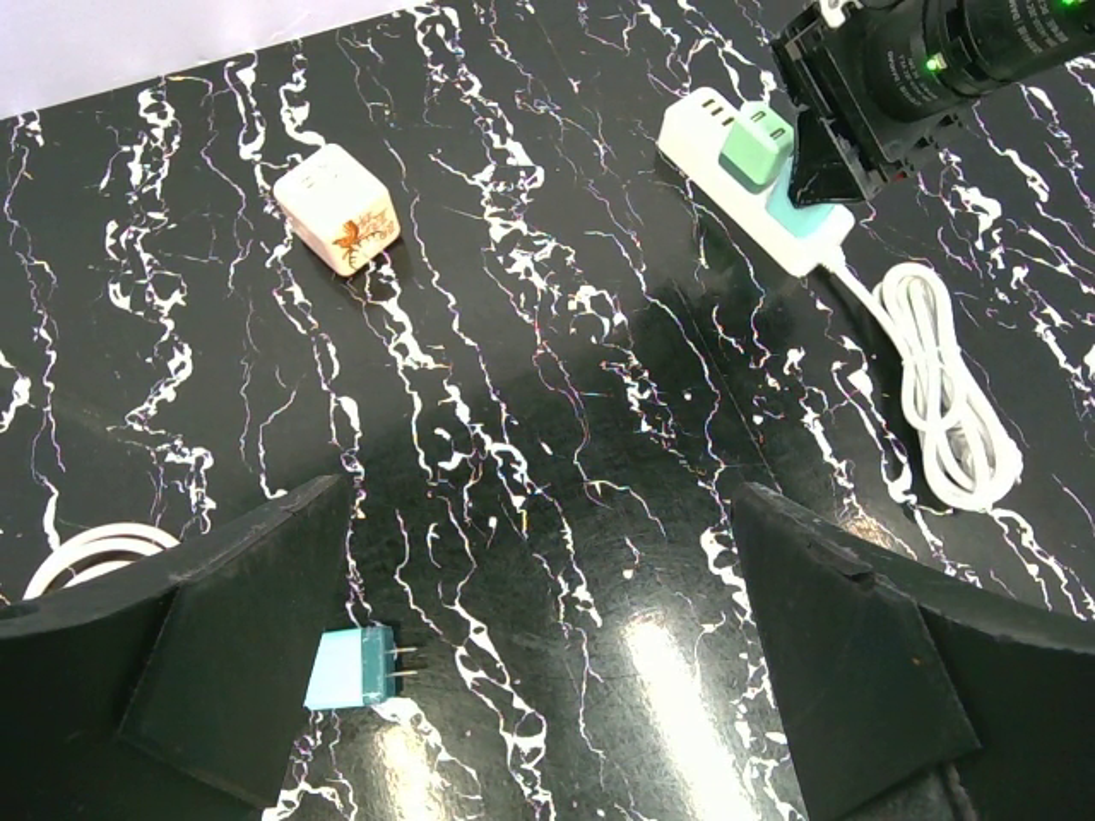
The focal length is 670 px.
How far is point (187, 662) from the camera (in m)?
0.08
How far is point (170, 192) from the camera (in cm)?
50.2
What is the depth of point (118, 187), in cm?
50.3
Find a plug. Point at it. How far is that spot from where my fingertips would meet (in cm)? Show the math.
Where the fingertips would meet: at (541, 503), depth: about 14.9 cm
Plug: at (355, 674), depth: about 36.5 cm
Ahead = object depth - fingertip depth = 36.5 - 14.9 = 21.6 cm
Right of the fingertips: about -10.5 cm
Down from the fingertips: about 12.3 cm
Total distance = sqrt(ahead^2 + right^2 + down^2) = sqrt(21.6^2 + (-10.5)^2 + 12.3^2) = 27.0 cm
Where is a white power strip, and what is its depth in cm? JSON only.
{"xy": [697, 120], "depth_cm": 49.1}
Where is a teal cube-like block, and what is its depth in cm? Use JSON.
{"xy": [758, 146], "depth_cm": 43.8}
